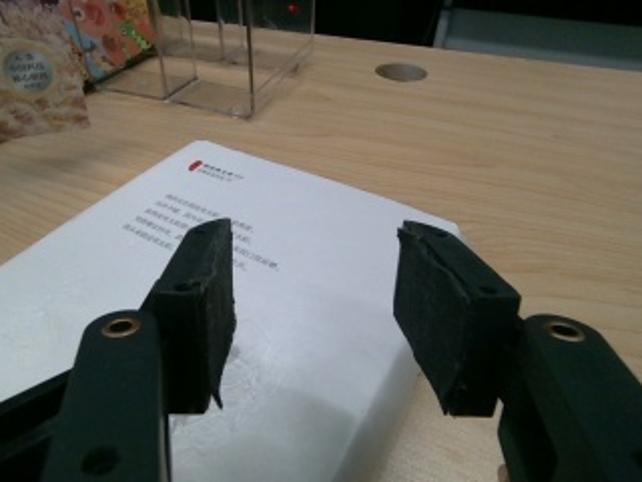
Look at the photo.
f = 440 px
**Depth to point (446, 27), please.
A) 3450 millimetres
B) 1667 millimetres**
B) 1667 millimetres

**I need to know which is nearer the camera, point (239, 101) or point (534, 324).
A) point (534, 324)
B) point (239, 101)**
A) point (534, 324)

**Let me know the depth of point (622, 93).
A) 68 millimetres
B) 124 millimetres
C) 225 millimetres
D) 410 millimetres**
D) 410 millimetres

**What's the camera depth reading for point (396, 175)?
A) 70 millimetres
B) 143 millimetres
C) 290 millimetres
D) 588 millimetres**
C) 290 millimetres

